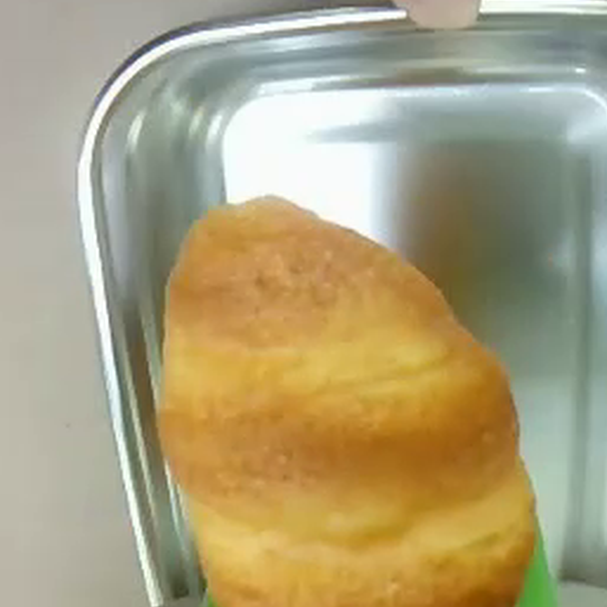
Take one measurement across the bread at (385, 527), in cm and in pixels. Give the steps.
Real span ≈ 4.4 cm
Endpoints: (202, 567), (532, 496)
Span in the image = √((532 − 202)² + (567 − 496)²) = 338 px
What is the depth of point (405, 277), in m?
0.106
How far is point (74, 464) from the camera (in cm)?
23.4
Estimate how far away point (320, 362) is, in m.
0.097
